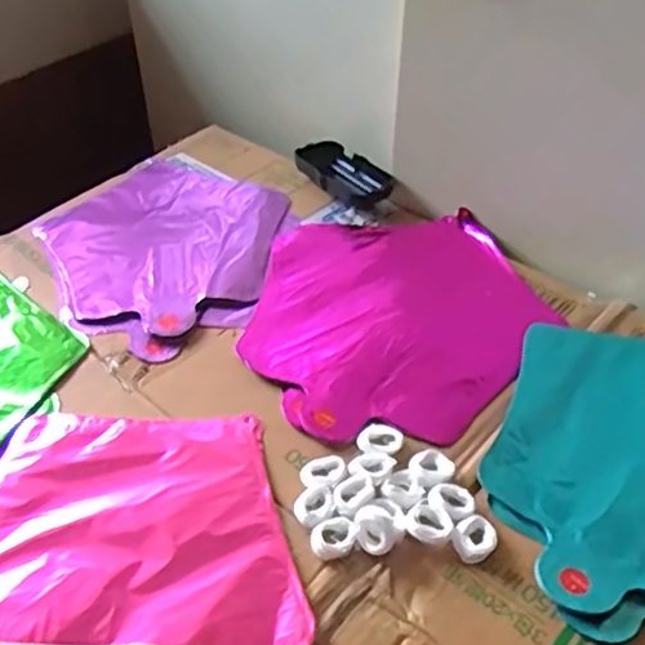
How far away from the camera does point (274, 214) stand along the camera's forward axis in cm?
70.0

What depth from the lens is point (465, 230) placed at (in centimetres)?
69.2

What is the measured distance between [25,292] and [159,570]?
0.999 ft

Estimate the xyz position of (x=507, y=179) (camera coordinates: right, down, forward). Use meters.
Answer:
(0.159, -0.126, 0.664)

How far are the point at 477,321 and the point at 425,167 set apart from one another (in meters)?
0.176

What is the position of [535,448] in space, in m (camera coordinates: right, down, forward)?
(0.138, 0.083, 0.503)

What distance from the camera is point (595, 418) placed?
0.523 m

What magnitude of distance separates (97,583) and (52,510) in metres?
0.062

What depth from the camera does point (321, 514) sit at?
1.481 feet

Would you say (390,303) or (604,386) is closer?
(604,386)

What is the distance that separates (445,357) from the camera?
56.0 centimetres

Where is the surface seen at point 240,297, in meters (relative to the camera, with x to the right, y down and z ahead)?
(-0.071, -0.021, 0.611)

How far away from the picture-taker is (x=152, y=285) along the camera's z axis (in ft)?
2.019

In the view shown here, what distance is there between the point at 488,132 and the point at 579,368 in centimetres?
22.2

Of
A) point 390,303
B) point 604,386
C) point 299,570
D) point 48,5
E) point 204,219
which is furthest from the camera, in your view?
point 48,5

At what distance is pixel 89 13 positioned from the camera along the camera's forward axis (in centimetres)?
101.8

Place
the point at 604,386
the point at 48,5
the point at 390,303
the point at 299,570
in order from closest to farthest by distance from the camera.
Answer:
the point at 299,570
the point at 604,386
the point at 390,303
the point at 48,5

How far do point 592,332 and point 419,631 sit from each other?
0.283m

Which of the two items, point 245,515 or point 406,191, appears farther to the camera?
point 406,191

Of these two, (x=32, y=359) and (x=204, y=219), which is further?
(x=204, y=219)

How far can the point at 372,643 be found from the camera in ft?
1.339

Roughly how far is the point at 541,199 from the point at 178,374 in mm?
351

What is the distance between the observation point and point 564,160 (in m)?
0.635
